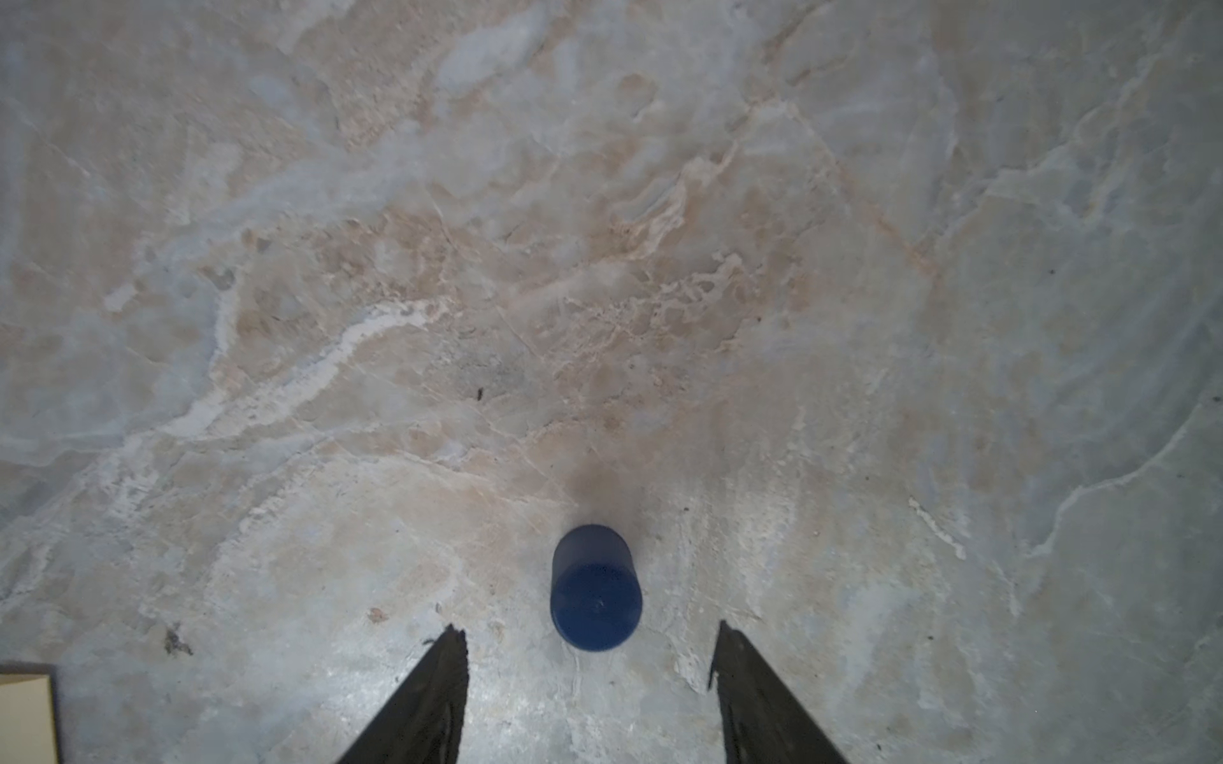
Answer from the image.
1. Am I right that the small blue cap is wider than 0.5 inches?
Yes
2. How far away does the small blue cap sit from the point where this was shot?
The camera is 4.5 inches from the small blue cap.
